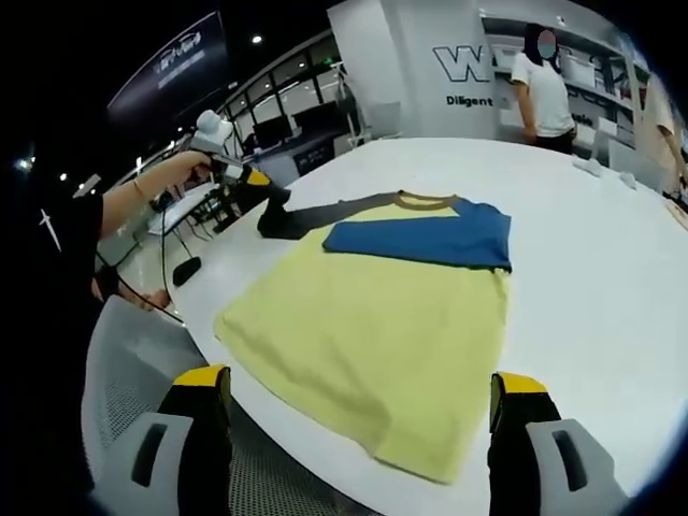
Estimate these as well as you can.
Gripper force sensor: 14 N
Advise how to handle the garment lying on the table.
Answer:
Grip the fabric gently by its edges and move it slowly so it stays flat and doesn't bunch up.
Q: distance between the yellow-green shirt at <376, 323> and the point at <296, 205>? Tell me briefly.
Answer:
They're about 44.8 centimeters apart.
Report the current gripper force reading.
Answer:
The gripper force reading is 14 N.
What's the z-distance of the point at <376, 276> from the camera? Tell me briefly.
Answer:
Maybe 29.5 centimeters.
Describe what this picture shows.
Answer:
A long-sleeved shirt with a yellow-green body, one blue sleeve and one dark grey sleeve lies on a white table in an office-like room, with people nearby and gripper jaws in view.
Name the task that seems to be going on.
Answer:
Folding a shirt
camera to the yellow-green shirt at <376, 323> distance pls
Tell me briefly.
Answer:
Roughly 23.9 centimeters from the viewpoint.
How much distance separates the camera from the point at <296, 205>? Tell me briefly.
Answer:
That's 57.8 centimeters.
